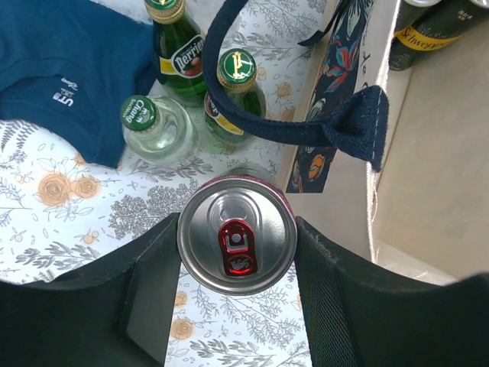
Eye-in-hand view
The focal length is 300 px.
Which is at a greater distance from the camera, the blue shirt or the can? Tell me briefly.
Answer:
The blue shirt is farther.
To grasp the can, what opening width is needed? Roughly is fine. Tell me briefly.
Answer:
5 cm, roughly.
